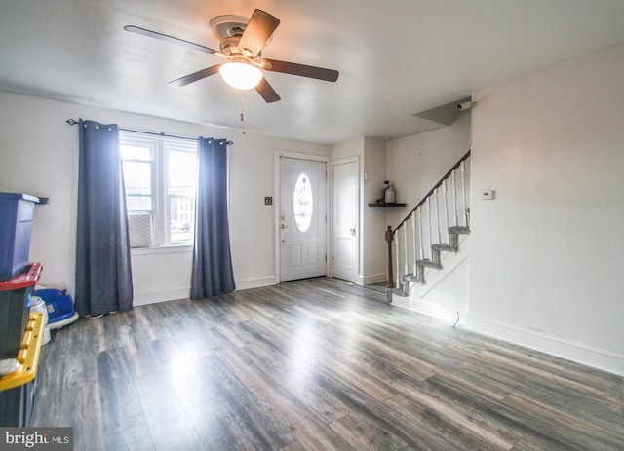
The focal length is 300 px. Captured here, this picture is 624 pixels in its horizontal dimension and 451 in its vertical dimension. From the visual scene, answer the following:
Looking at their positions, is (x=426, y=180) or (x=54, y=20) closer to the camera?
(x=54, y=20)

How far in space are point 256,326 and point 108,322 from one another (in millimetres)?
1795

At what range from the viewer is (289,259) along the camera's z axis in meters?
5.66

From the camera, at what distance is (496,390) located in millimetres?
2246

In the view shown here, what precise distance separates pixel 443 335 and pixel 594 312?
127cm

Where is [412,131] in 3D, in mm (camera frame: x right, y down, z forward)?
(1689, -1566, 5062)

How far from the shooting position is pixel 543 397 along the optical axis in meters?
2.15

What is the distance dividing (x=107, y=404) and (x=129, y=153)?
324 cm

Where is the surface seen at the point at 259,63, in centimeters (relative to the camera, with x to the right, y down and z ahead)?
(-36, -110, 206)

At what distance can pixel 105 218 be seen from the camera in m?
3.85

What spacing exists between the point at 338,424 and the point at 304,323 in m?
1.70

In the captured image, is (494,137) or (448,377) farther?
(494,137)

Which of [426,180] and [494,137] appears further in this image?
[426,180]

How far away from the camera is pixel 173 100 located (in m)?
3.62

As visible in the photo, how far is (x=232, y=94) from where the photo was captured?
3.42 m

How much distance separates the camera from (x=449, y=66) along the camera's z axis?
2.74 metres

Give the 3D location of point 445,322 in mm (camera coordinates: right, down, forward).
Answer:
(1584, 1160, 3600)

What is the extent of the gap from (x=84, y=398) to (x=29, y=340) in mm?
721

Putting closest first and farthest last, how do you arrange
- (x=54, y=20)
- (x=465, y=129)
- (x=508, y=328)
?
(x=54, y=20)
(x=508, y=328)
(x=465, y=129)

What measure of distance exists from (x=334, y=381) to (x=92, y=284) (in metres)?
3.26

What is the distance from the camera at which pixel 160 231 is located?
4398 mm

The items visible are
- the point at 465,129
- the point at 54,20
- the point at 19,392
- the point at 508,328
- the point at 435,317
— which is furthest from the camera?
the point at 465,129

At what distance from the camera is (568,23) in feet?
6.95
